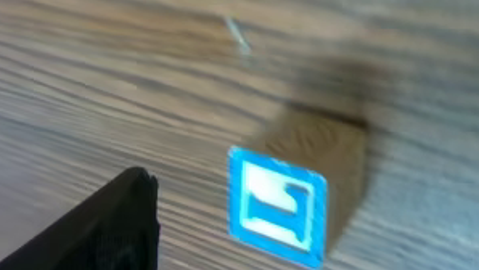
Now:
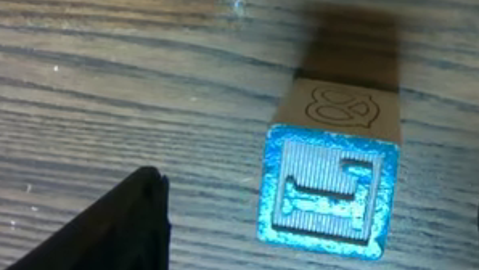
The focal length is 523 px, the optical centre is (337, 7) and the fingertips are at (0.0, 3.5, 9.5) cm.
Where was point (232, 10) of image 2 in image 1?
[238, 50]
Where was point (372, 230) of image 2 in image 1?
[311, 244]
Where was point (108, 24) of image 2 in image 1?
[159, 56]
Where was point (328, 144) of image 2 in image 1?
[275, 170]
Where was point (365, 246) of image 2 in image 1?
[308, 256]
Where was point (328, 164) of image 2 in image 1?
[277, 186]
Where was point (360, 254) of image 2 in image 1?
[306, 261]
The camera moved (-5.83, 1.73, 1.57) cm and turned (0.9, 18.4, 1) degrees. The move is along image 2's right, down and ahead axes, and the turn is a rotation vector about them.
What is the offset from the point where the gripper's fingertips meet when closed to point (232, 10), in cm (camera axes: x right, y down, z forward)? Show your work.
Match in image 1: (238, 50)
Lens distortion: small
With the camera's turn undone = (238, 50) rotated by (-0.9, -18.4, -1) degrees = (46, 68)
Shift in x = 46 - 232 = -186 px
Pixels from centre = 46 - 337 = -291 px
Depth = (focal length · move right - pixels from centre · move ahead) / shift = (523 · (-5.83) - (-291) · 1.57) / (-186) = (-3049.09 - (-456.87)) / (-186) = -2592.22 / (-186) = 13.9 cm
Right of the camera = (x - centre x) · depth / focal length = (232 - 337) · 13.9 / 523 = -2.8 cm
Down from the camera = (y - centre y) · depth / focal length = (10 - 7) · 13.9 / 523 = 0.1 cm
From the fingertips = (right, down, depth) - fingertips = (-2.8, 0.1, 13.9) - (0.0, 3.5, 9.5) = (-2.8, -3.4, 4.4) cm
Is that point where the fingertips would close? no
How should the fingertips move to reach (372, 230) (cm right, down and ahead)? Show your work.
Match in image 1: (311, 244)
Lens distortion: small
With the camera's turn undone = (311, 244) rotated by (-0.9, -18.4, -1) degrees = (137, 273)
Shift in x = 137 - 372 = -235 px
Pixels from centre = 137 - 337 = -200 px
Depth = (focal length · move right - pixels from centre · move ahead) / shift = (523 · (-5.83) - (-200) · 1.57) / (-235) = (-3049.09 - (-314)) / (-235) = -2735.09 / (-235) = 11.6 cm
Right of the camera = (x - centre x) · depth / focal length = (372 - 337) · 11.6 / 523 = 0.8 cm
Down from the camera = (y - centre y) · depth / focal length = (230 - 7) · 11.6 / 523 = 4.9 cm
From the fingertips = (right, down, depth) - fingertips = (0.8, 4.9, 11.6) - (0.0, 3.5, 9.5) = (0.8, 1.4, 2.1) cm
Is that point where the fingertips would close? no
